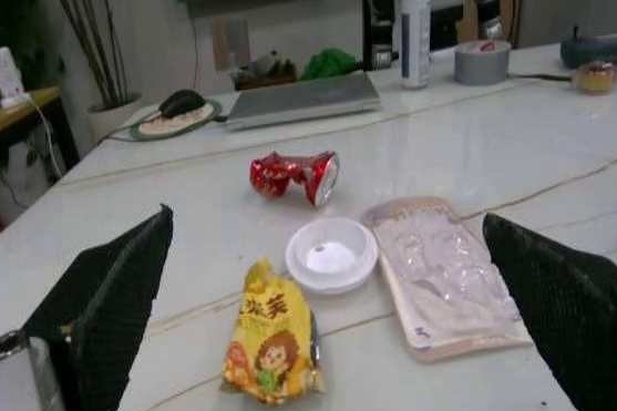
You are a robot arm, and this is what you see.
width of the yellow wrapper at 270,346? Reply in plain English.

Around 65mm across.

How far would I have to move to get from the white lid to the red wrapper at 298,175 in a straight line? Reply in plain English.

~104mm

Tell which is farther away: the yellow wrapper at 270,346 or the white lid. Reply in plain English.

Probably the white lid.

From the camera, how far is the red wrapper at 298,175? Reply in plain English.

It's 461mm away.

